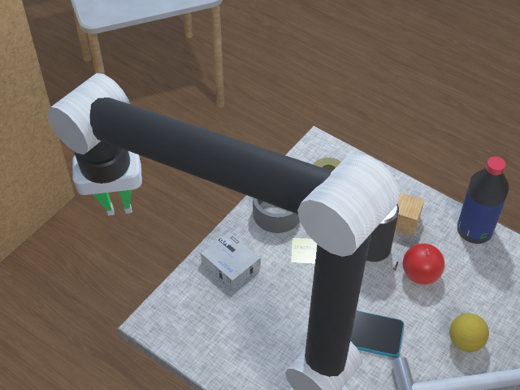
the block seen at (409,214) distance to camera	1.53 m
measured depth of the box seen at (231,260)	1.50 m
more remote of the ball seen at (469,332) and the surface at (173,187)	the surface at (173,187)
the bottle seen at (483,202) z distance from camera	1.46 m
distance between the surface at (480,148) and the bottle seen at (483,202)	1.39 m
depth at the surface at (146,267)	2.51 m
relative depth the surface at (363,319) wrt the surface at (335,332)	0.35 m
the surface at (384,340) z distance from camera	1.42 m
